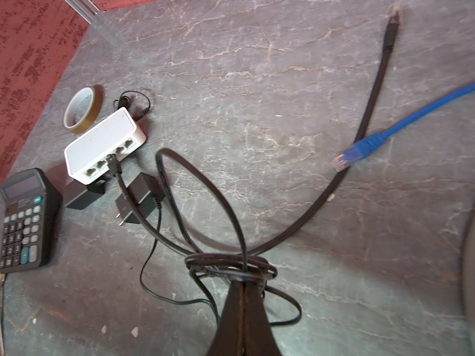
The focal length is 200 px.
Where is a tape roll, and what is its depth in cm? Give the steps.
Pixel: (78, 128)
Edges: (69, 130), (95, 90)
Span in pixels = sqrt((95 - 69)^2 + (130 - 90)^2) = 48 px
Physical span: about 8.5 cm
Distance from the camera = focal length * physical span / span in pixels = 200 * 8.5 / 48 = 35.4 cm
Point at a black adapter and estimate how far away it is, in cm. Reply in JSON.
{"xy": [145, 189], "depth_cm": 23.7}
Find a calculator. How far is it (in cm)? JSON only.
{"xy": [32, 198], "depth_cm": 33.0}
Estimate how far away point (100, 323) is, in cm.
23.8
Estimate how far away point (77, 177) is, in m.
0.270
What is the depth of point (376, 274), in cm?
15.0
